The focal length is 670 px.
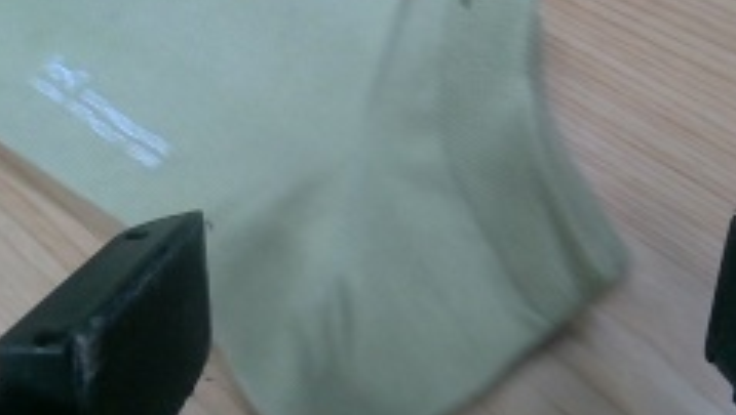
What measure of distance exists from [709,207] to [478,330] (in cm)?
5.5

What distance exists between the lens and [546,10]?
0.526 feet

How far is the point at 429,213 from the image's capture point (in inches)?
5.23

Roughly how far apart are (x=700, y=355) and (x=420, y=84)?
0.08m

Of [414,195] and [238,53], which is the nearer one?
[414,195]

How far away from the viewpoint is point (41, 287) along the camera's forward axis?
14.1 centimetres

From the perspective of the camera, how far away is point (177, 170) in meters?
0.15

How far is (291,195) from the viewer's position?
136mm

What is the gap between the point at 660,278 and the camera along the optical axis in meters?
0.13

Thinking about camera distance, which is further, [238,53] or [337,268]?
[238,53]

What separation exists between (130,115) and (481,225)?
84 millimetres

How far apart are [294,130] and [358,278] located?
38mm

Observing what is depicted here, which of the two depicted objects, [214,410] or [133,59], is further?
[133,59]

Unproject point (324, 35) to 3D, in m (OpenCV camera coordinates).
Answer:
(-0.010, -0.041, 0.160)

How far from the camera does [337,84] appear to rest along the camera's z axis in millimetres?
152

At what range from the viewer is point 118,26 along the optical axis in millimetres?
167

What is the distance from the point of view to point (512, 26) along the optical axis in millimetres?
140

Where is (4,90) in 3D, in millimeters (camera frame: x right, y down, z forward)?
(-87, -28, 163)

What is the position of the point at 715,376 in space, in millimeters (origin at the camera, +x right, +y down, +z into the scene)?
(64, 31, 120)

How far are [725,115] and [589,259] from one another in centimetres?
5.0
